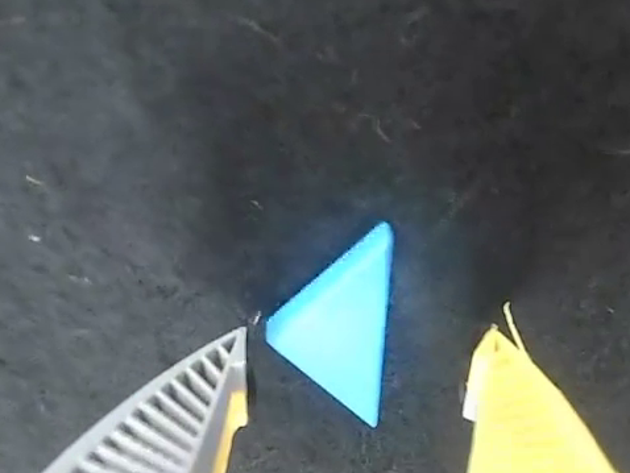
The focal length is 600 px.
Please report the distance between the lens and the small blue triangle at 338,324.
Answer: 11.9 centimeters
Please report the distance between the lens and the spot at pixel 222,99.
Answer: 10.7 centimeters
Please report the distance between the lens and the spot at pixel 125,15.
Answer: 10.0 centimeters
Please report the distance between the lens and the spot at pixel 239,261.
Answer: 12.1 centimeters
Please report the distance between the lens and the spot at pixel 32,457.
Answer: 13.8 centimeters
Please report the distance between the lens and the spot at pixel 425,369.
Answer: 13.7 centimeters
